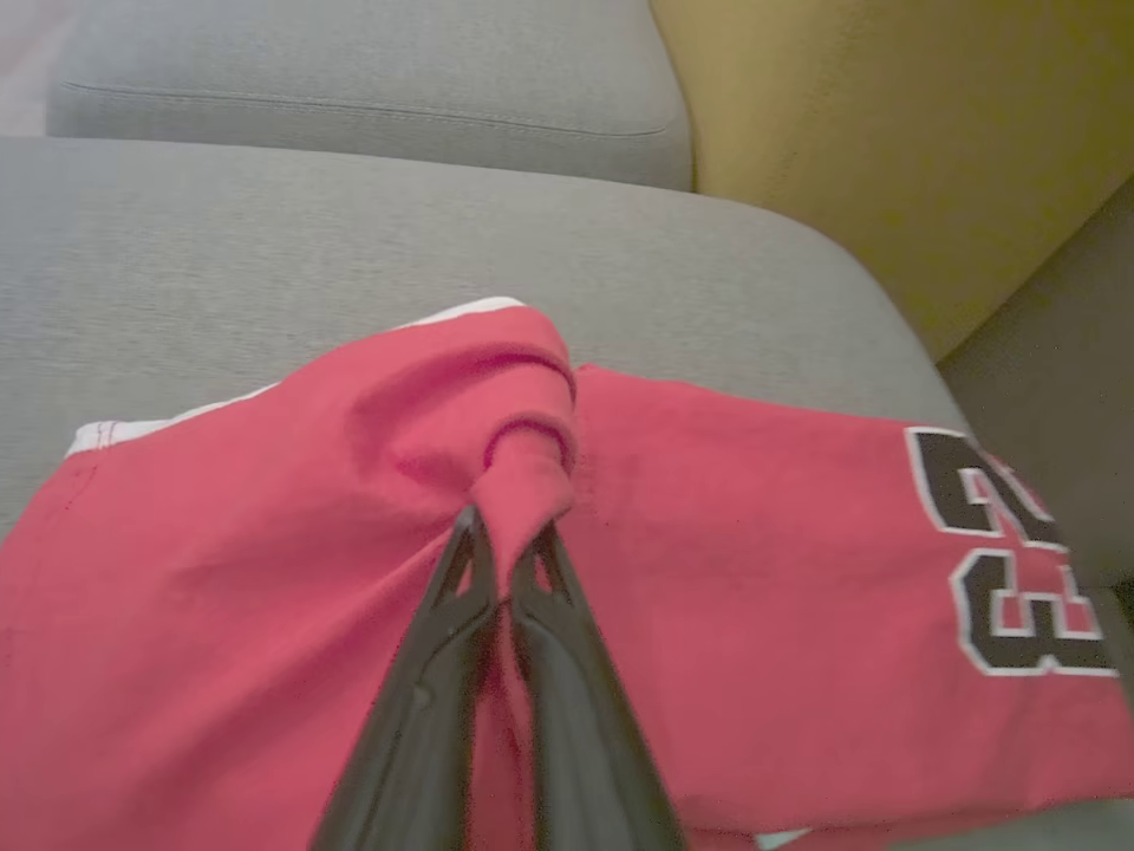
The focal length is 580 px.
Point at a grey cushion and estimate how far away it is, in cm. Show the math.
Pixel: (513, 84)
Endpoints: (68, 43), (681, 96)
Apparent span = √((681 - 68)² + (96 - 43)²) = 615 px
Real span ≈ 53.9 cm
Distance = focal length × real span / apparent span = 580 × 53.9 / 615 = 50.8 cm
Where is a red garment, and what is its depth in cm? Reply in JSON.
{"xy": [822, 583], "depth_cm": 19.8}
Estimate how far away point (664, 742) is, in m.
0.161
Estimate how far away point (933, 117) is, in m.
0.395
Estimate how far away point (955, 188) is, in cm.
43.6
